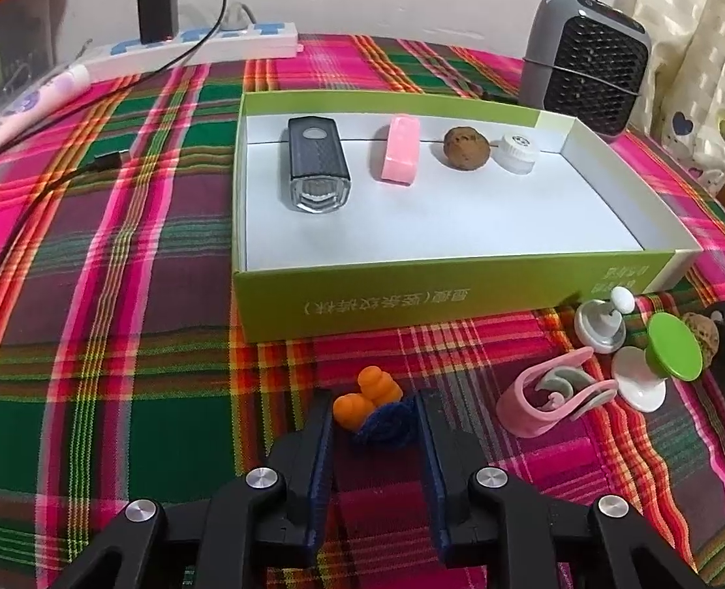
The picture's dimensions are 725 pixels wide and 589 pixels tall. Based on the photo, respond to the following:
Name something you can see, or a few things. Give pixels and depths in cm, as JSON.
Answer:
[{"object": "black bike light", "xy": [314, 172], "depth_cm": 17.1}, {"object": "small white jar", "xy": [519, 151], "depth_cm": 22.9}, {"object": "pink block", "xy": [399, 148], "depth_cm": 20.0}]

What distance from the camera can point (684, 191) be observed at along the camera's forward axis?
30.2cm

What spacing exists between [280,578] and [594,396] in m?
0.119

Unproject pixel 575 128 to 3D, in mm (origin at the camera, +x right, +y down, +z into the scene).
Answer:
(158, -125, 253)

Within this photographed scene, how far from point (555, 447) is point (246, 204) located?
0.170 m

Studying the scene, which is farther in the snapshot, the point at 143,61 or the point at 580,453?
the point at 143,61

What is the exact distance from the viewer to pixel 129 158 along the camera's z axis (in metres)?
0.208

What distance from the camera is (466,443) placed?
0.089m

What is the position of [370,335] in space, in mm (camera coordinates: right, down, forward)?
(3, 15, 147)

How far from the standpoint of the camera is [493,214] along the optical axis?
0.207m

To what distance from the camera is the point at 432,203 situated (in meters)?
0.204

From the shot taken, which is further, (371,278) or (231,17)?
(231,17)

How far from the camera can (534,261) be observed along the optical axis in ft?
0.445

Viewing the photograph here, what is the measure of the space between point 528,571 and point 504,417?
81mm

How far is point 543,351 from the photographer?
15.1cm

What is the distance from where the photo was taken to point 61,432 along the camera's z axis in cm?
10.5

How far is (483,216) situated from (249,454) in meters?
0.162
